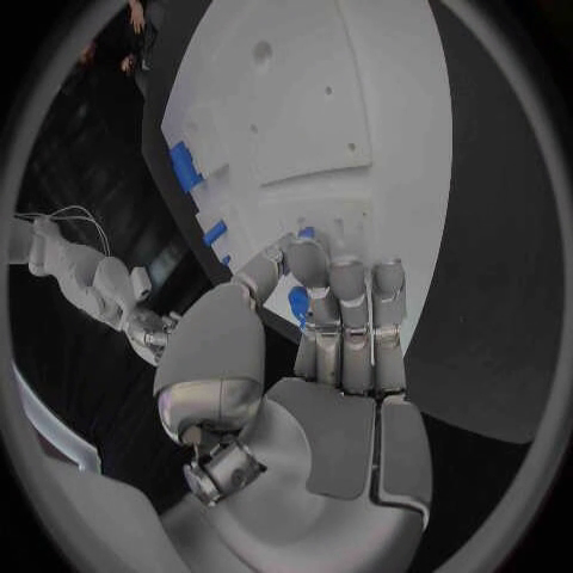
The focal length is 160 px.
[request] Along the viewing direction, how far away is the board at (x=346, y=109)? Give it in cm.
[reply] 7 cm.
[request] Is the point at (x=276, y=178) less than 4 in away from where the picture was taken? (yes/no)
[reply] No.
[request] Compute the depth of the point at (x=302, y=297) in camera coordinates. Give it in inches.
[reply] 9 in.
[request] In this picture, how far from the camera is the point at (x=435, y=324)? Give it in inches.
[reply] 5 in.
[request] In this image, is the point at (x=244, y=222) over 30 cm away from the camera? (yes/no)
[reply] No.
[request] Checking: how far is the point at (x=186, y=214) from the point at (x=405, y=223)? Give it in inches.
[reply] 20 in.
